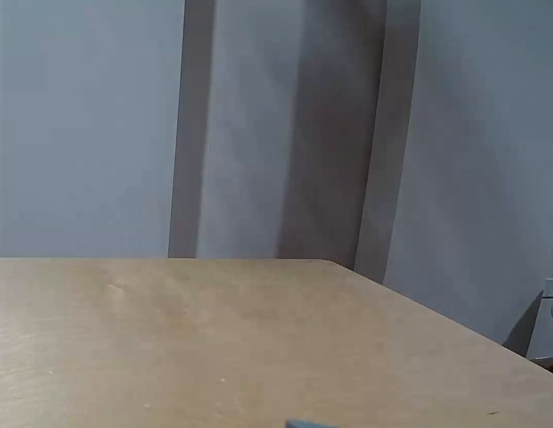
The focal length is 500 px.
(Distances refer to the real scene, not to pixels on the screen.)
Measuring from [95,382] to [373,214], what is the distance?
1701mm

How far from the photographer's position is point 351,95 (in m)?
1.91

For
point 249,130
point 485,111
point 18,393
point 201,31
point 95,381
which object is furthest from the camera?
point 485,111

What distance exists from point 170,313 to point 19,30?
111.3 centimetres

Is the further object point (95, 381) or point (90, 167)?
point (90, 167)

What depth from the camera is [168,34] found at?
139.5 cm

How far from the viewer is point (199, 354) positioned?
0.37 meters

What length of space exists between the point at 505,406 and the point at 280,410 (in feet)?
0.56

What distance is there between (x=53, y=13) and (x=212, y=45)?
0.55m

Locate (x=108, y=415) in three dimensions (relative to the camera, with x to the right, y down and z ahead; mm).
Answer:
(-91, 116, 266)

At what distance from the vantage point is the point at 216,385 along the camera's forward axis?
32.7cm

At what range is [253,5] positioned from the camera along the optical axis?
1696mm

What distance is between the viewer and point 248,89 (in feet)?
5.68

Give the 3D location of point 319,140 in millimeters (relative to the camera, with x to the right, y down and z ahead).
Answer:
(156, -260, 1880)

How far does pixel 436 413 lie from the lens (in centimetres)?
34.0

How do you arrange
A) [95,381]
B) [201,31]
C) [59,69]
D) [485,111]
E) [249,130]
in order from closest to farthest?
[95,381] → [59,69] → [201,31] → [249,130] → [485,111]

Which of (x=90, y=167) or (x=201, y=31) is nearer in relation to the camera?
(x=90, y=167)

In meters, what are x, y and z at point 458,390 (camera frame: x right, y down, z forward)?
(0.135, 0.126, 0.379)

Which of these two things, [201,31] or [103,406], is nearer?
[103,406]

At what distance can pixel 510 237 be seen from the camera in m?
2.11

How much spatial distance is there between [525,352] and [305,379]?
226.9cm

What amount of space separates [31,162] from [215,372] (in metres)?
1.14

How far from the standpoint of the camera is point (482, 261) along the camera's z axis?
6.773ft
